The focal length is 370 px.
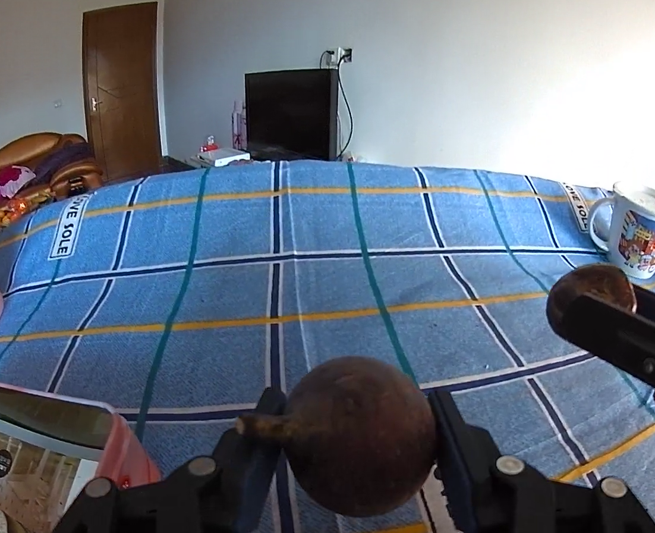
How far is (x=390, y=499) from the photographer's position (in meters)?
0.081

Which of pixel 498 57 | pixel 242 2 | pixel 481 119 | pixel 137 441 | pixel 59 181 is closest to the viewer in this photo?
pixel 137 441

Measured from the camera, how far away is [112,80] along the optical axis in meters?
3.152

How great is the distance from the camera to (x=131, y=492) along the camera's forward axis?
65 mm

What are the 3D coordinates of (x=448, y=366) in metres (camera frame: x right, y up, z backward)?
(0.074, -0.061, -0.209)

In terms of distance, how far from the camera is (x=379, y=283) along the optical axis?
29.1 cm

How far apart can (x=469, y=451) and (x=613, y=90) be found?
1200 mm

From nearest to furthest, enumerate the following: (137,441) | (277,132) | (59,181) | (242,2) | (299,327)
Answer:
1. (137,441)
2. (299,327)
3. (277,132)
4. (242,2)
5. (59,181)

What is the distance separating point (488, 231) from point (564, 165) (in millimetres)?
898

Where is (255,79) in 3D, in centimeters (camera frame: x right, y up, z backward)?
(-41.3, 104.4, -180.9)

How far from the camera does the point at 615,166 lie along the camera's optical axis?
825 millimetres

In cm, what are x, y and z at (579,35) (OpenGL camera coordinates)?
(74.4, 74.8, -74.8)

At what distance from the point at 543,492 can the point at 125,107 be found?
14.806 feet

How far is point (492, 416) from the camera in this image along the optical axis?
174 mm

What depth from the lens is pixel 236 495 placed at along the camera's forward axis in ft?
0.218

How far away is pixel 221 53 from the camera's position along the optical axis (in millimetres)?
2387

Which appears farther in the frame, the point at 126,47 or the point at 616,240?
the point at 126,47

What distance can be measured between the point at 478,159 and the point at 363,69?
26.88 inches

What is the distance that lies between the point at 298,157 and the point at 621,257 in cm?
157.2

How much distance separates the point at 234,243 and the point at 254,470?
0.869 feet

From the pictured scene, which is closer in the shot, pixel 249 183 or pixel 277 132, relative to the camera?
pixel 249 183

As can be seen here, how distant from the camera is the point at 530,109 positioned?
3.256ft

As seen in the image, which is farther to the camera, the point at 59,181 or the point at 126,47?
the point at 126,47
